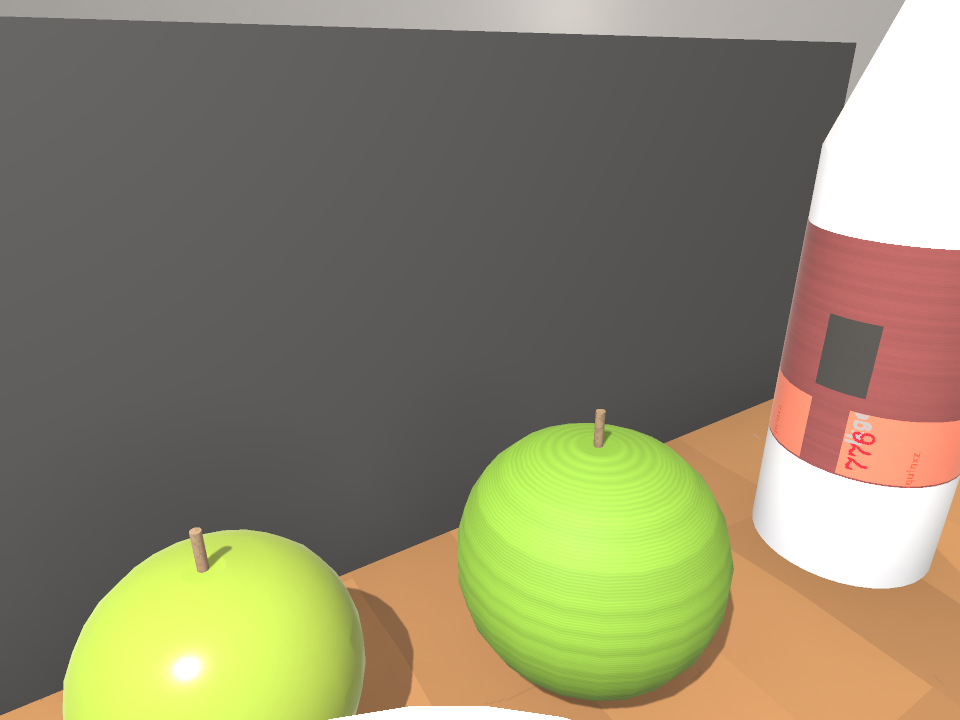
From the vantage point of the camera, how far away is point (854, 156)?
186mm

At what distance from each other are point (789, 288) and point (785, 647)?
0.184m

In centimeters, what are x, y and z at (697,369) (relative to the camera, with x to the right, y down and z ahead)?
(10.0, 0.4, 30.4)

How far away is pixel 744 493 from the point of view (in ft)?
0.893

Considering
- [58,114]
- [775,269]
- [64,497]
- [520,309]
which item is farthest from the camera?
[775,269]

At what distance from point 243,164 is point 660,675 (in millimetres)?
162

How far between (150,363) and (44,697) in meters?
0.101

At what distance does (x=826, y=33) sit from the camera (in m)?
2.260

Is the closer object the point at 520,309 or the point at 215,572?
the point at 215,572

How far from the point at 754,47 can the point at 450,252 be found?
0.493 feet

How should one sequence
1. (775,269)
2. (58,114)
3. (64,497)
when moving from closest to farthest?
(58,114) < (64,497) < (775,269)

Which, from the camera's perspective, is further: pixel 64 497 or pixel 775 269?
pixel 775 269

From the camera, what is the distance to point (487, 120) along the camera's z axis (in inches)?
7.94

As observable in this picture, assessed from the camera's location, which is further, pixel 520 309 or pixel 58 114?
pixel 520 309

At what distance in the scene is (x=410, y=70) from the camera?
18.3cm

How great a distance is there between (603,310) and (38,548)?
19.5 cm

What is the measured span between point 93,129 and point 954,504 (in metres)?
0.318

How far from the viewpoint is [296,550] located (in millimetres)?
159

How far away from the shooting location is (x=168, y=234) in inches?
6.43

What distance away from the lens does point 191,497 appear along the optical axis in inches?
7.45

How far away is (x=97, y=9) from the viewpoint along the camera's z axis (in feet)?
8.186

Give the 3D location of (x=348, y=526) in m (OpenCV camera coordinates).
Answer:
(-0.044, 0.056, 0.224)

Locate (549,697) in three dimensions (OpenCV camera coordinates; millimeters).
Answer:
(19, 94, 184)
